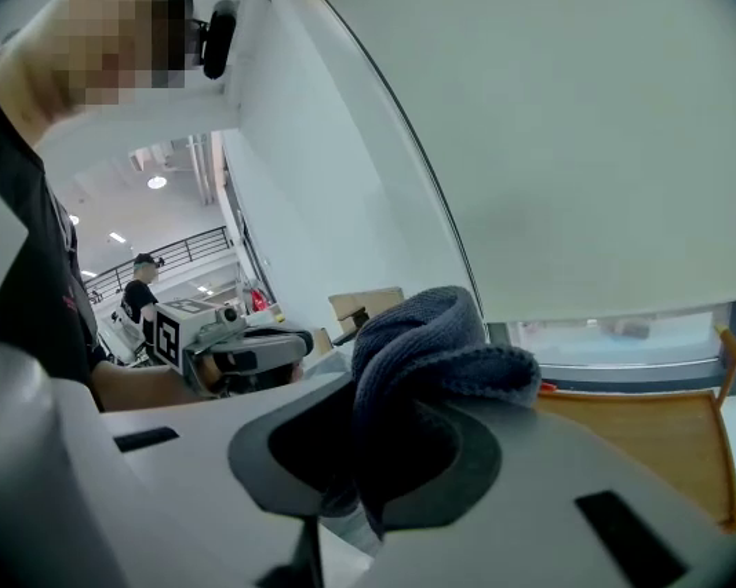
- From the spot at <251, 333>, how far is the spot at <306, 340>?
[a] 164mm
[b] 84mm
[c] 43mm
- b
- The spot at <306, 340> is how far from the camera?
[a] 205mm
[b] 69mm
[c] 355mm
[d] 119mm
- a
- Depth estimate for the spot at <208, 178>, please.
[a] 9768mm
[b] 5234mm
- b
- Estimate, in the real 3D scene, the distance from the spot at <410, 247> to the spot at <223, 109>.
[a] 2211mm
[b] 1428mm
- a
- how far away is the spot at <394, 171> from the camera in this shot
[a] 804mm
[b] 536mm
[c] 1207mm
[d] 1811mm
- b
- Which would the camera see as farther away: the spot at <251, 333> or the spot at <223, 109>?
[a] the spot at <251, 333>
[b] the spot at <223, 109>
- b
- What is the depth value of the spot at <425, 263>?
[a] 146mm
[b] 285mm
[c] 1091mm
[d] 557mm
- d
